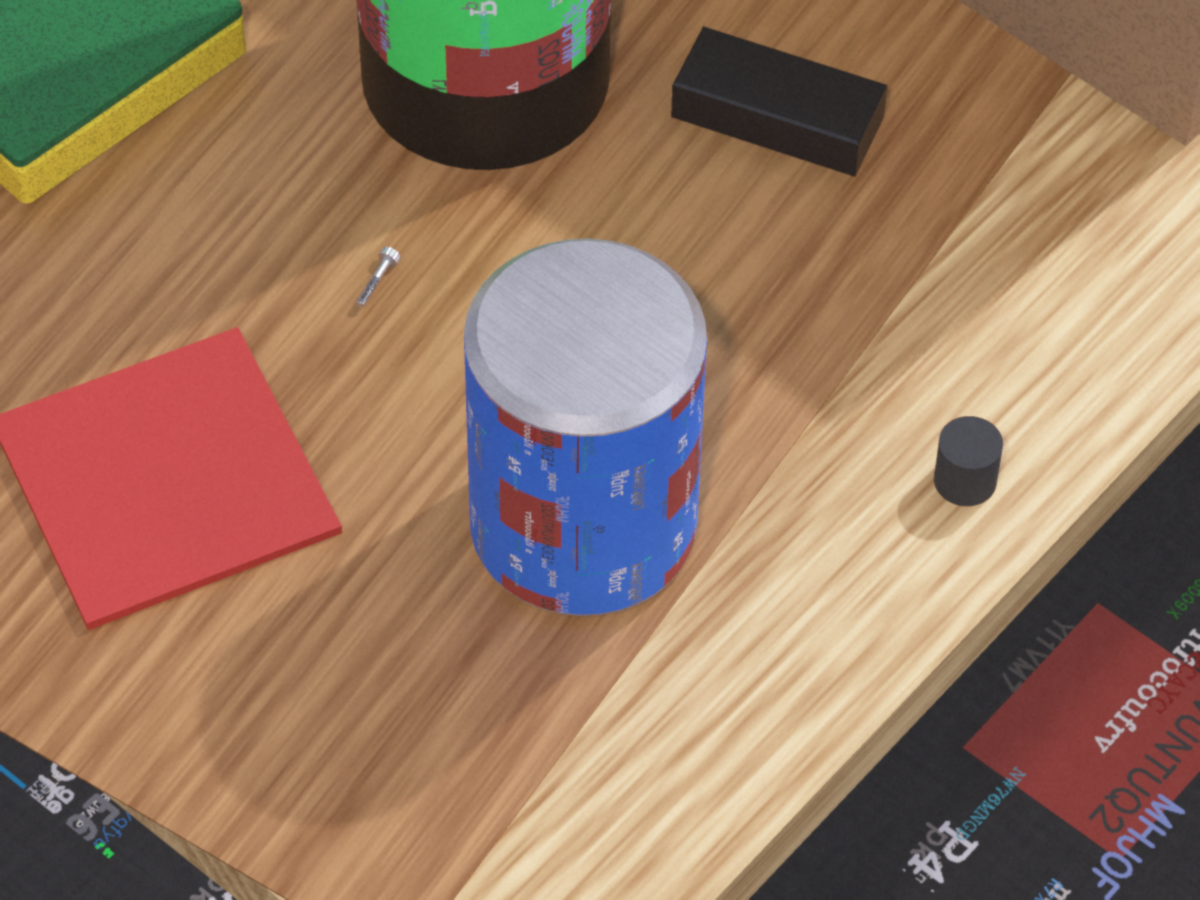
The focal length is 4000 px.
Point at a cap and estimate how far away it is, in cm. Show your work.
Location: (968, 461)
Edges: (961, 505), (974, 416)
Apparent size = sqrt((974 - 961)^2 + (505 - 416)^2) = 90 px
Actual size: about 3.0 cm
Distance from the camera = focal length * actual size / apparent size = 4000 * 3.0 / 90 = 133.3 cm
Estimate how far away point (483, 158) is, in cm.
138.5
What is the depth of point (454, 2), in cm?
131.9
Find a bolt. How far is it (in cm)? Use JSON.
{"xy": [387, 261], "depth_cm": 136.1}
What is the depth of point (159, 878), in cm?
199.4
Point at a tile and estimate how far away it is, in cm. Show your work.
Location: (165, 477)
Edges: (38, 524), (290, 427)
Apparent size = sqrt((290 - 38)^2 + (524 - 427)^2) = 270 px
Actual size: about 8.9 cm
Distance from the camera = focal length * actual size / apparent size = 4000 * 8.9 / 270 = 131.9 cm
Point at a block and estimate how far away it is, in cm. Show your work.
Location: (778, 101)
Edges: (680, 69), (876, 132)
Apparent size = sqrt((876 - 680)^2 + (132 - 69)^2) = 206 px
Actual size: about 7.2 cm
Distance from the camera = focal length * actual size / apparent size = 4000 * 7.2 / 206 = 139.8 cm
